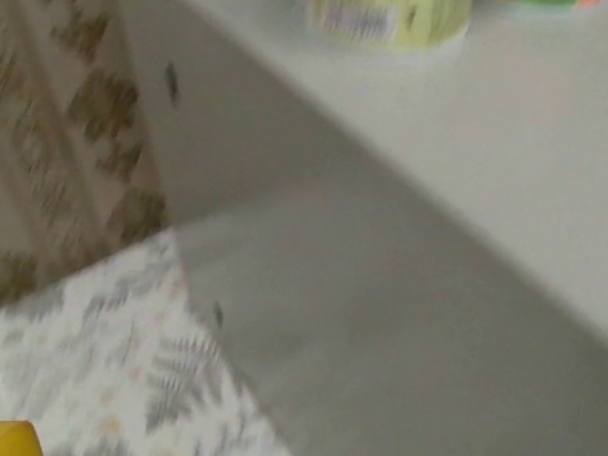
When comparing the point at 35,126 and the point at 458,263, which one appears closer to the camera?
the point at 458,263

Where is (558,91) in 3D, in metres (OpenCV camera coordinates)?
(0.092, -0.050, 0.212)

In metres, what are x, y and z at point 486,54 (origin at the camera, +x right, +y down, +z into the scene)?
(0.072, -0.068, 0.232)

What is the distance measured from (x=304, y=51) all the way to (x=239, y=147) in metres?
0.072

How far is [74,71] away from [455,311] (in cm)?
44.2

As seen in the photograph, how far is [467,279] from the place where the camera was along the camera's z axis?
17.4 centimetres

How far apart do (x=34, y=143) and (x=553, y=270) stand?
0.494m

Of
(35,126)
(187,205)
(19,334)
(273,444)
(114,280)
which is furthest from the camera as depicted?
(114,280)

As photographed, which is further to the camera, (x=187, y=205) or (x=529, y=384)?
(x=187, y=205)

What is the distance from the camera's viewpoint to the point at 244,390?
0.518 m

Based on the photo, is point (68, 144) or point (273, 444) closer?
point (273, 444)

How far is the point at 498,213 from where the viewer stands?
167 millimetres

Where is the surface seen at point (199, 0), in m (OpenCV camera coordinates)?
(-0.046, -0.101, 0.267)

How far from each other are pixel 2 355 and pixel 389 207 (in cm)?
48.2

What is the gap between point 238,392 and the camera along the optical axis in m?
0.518

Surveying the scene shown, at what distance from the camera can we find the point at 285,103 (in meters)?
0.229

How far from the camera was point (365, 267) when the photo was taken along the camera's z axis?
0.749ft

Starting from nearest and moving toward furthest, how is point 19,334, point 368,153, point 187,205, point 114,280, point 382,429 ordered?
point 368,153 < point 382,429 < point 187,205 < point 19,334 < point 114,280

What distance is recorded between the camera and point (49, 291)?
603 millimetres

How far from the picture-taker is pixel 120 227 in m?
0.643

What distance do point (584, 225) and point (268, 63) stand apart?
12.9cm

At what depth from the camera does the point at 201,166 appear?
36.0 cm

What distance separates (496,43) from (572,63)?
30 millimetres
